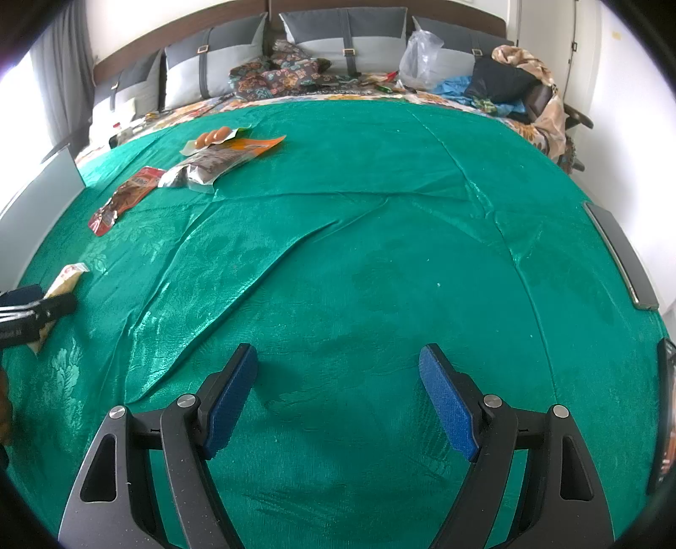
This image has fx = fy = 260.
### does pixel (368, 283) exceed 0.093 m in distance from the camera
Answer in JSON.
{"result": true}

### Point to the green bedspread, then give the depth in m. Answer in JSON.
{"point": [359, 253], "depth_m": 0.16}

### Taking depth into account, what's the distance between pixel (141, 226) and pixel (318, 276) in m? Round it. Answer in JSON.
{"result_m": 0.18}

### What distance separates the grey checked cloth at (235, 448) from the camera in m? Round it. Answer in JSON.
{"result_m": null}

